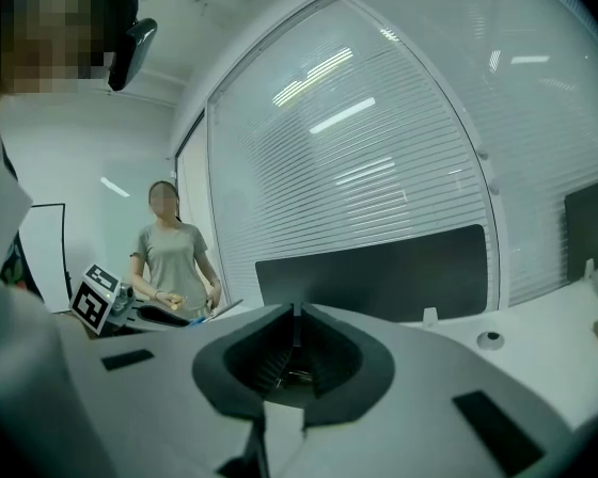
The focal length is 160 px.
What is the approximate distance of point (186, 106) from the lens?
123.0 centimetres

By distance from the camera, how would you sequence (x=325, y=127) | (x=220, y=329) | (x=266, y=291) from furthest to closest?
1. (x=266, y=291)
2. (x=325, y=127)
3. (x=220, y=329)

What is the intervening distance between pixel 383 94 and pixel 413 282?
0.567 meters

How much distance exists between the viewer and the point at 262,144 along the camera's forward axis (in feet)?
2.196

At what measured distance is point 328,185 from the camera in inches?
20.27

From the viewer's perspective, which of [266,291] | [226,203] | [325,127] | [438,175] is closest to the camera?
[438,175]

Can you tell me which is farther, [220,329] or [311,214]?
[311,214]

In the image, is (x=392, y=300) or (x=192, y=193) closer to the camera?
(x=392, y=300)

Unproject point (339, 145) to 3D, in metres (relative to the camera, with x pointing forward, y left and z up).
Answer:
(0.474, -0.134, 0.308)

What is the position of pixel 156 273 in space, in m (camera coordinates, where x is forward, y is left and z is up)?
(0.762, 0.837, -0.220)

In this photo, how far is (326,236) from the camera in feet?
1.778

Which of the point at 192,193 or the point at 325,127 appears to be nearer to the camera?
the point at 325,127

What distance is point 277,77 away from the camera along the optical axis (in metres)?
0.579

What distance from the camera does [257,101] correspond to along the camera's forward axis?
2.179 ft

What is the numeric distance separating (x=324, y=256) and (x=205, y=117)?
1371mm

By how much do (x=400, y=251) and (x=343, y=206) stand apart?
21.8cm

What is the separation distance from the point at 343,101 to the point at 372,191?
340 mm

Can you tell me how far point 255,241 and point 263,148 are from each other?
0.439 metres

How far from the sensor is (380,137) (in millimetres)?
395

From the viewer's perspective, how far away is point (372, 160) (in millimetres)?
423

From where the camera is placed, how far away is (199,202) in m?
1.316

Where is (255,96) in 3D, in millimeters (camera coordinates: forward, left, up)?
(671, 237, 771)

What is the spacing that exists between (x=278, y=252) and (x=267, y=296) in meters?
0.207
